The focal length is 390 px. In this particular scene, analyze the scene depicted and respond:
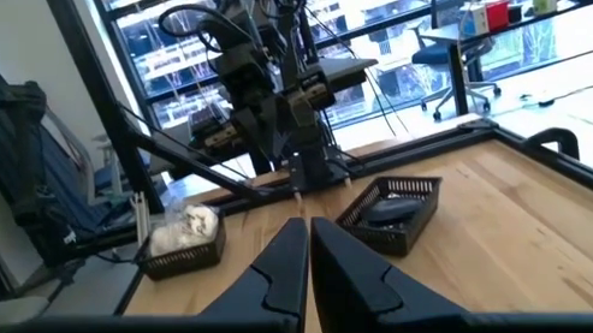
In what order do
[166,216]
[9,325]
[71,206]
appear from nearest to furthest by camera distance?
[166,216], [9,325], [71,206]

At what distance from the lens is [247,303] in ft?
0.20

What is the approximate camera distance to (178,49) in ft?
11.39

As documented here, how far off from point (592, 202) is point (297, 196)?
18.72 inches

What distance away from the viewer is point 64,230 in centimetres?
85.4

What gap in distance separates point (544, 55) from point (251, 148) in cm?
405.4

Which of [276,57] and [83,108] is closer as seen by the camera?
[276,57]

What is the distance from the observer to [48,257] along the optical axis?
85.4 cm

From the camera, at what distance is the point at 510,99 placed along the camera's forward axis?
3.30 m

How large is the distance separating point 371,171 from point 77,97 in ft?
10.16

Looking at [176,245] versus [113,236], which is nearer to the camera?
[176,245]

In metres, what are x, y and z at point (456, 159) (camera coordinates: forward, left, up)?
(0.776, -0.310, 0.014)

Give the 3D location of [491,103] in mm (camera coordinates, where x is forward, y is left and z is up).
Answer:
(3356, -1634, 526)

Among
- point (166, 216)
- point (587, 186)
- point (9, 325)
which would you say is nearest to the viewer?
point (587, 186)

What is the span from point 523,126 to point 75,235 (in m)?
2.78

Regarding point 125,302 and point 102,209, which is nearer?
point 125,302

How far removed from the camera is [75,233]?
882mm

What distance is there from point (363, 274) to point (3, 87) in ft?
3.14

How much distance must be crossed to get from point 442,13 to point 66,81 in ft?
10.56

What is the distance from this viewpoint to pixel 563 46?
3649mm

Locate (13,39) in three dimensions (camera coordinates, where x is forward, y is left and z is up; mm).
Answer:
(2899, 2199, 991)

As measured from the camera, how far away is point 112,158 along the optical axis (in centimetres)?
288.1

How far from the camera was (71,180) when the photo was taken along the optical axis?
283.8 centimetres
